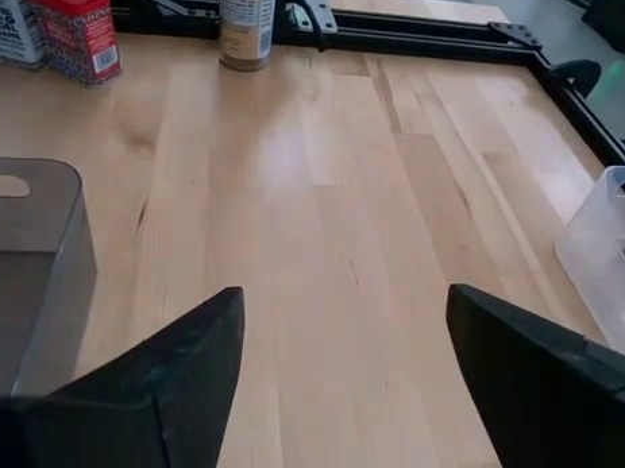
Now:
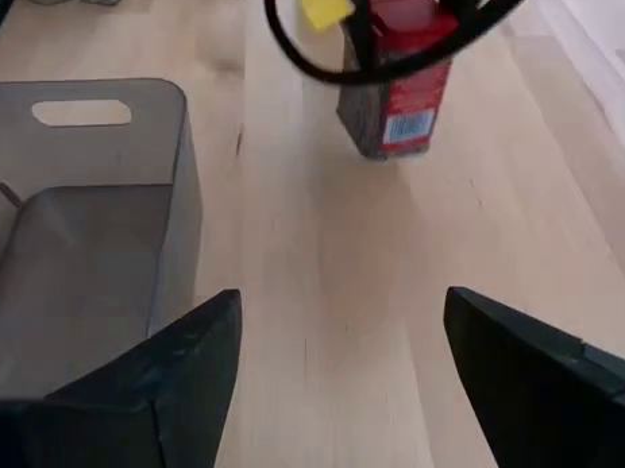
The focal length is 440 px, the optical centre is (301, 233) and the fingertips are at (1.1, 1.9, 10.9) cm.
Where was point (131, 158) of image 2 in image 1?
[25, 227]
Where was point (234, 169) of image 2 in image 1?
[134, 239]
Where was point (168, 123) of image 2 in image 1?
[62, 199]
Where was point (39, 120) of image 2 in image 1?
out of view
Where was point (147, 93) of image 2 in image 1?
[45, 172]
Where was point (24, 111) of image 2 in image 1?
out of view
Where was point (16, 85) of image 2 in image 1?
out of view
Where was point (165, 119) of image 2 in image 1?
[59, 196]
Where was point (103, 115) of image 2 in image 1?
out of view
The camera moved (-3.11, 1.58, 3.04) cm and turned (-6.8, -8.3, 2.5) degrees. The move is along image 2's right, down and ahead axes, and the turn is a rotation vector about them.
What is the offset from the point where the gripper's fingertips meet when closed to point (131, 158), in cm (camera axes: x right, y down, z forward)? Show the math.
In image 1: (25, 227)
Lens distortion: small
Corrected for the turn = (25, 227) rotated by (6.8, 8.3, -2.5) degrees = (104, 187)
Parallax in y = 187 - 158 = 29 px
Pixels from centre = 187 - 233 = -46 px
Depth = (focal length * move down - pixels from centre * move ahead) / parallax = (440 * 1.58 - (-46) * 3.04) / 29 = (695.2 - (-139.84)) / 29 = 835.04 / 29 = 28.8 cm
Right of the camera = (x - centre x) * depth / focal length = (131 - 301) * 28.8 / 440 = -11.1 cm
Down from the camera = (y - centre y) * depth / focal length = (158 - 233) * 28.8 / 440 = -4.9 cm
Offset = (right, down, depth) - fingertips = (-11.1, -4.9, 28.8) - (1.1, 1.9, 10.9) = (-12.2, -6.8, 17.9) cm
If I closed now, would that point be between the fingertips? no
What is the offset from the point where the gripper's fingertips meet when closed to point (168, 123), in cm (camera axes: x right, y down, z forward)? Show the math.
In image 1: (62, 199)
Lens distortion: small
Corrected for the turn = (62, 199) rotated by (6.8, 8.3, -2.5) degrees = (134, 158)
Parallax in y = 158 - 123 = 35 px
Pixels from centre = 158 - 233 = -75 px
Depth = (focal length * move down - pixels from centre * move ahead) / parallax = (440 * 1.58 - (-75) * 3.04) / 35 = (695.2 - (-228)) / 35 = 923.2 / 35 = 26.4 cm
Right of the camera = (x - centre x) * depth / focal length = (168 - 301) * 26.4 / 440 = -8.0 cm
Down from the camera = (y - centre y) * depth / focal length = (123 - 233) * 26.4 / 440 = -6.6 cm
Offset = (right, down, depth) - fingertips = (-8.0, -6.6, 26.4) - (1.1, 1.9, 10.9) = (-9.1, -8.5, 15.5) cm
If I closed now, would that point be between the fingertips? no
